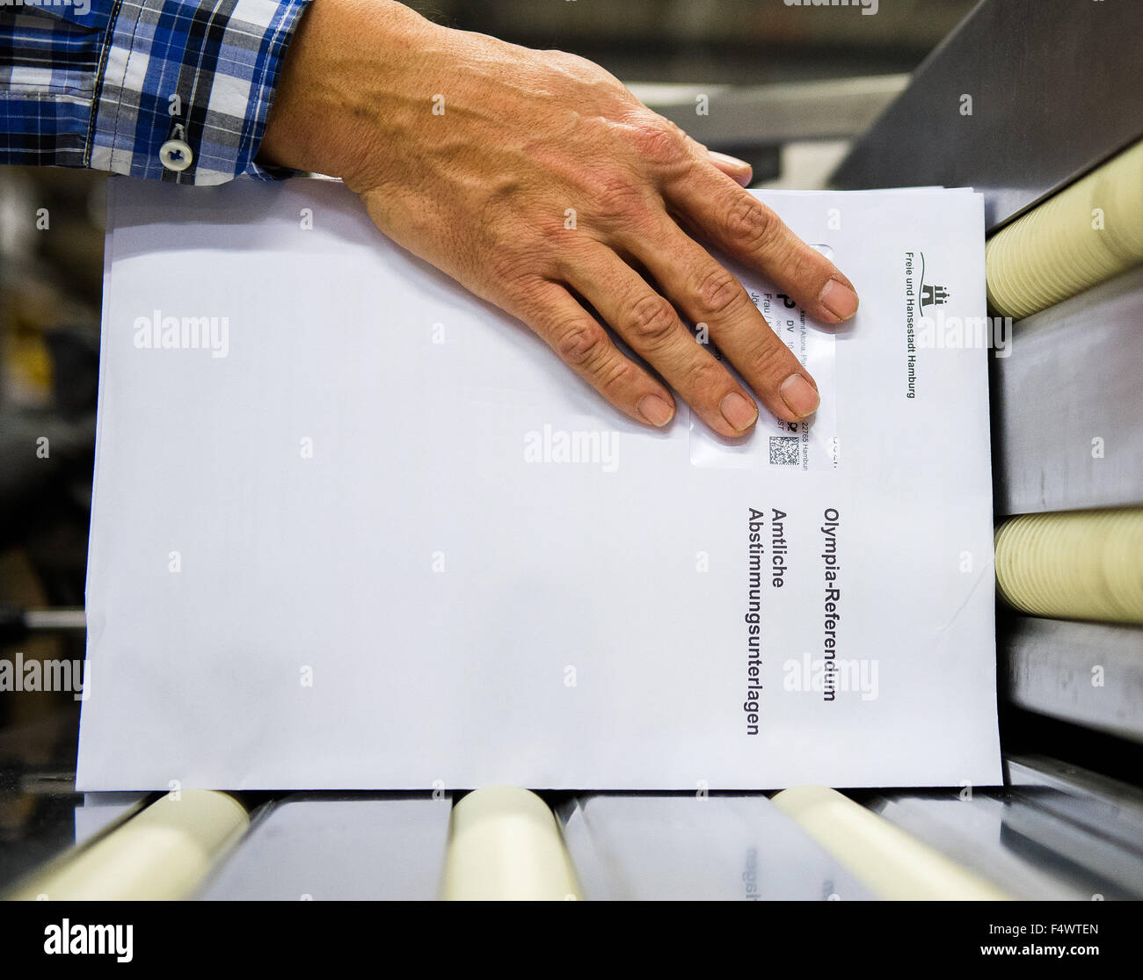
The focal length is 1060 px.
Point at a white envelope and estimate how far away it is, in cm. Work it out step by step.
Position in the image: (522, 522)
Edges: (98, 495), (989, 556)
Size in the image = √((989 − 98)² + (556 − 495)²) = 893 px
Physical size ≈ 32.4 cm
Depth = focal length × physical size / size in the image = 1060 × 32.4 / 893 = 38.5 cm
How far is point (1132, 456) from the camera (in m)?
0.340
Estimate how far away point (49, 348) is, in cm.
52.4
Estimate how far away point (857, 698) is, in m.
0.384
